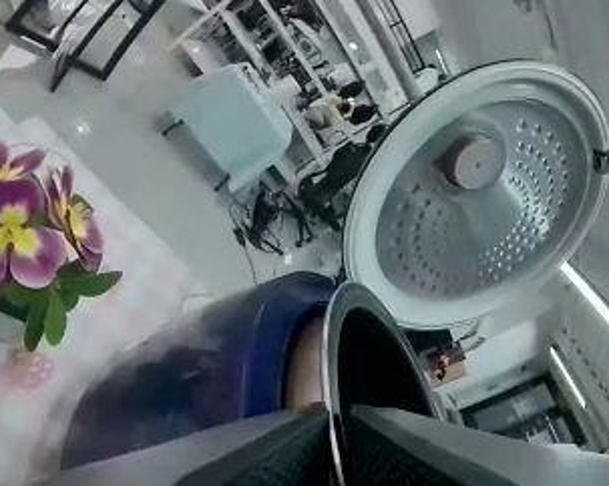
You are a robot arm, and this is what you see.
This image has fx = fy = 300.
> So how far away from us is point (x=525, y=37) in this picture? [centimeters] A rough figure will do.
203
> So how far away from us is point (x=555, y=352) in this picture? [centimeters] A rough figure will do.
361
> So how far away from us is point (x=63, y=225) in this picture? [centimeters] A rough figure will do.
14
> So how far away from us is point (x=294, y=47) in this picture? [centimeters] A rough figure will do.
270
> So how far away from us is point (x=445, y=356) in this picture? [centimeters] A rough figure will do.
346
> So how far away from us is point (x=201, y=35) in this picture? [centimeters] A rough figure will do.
283
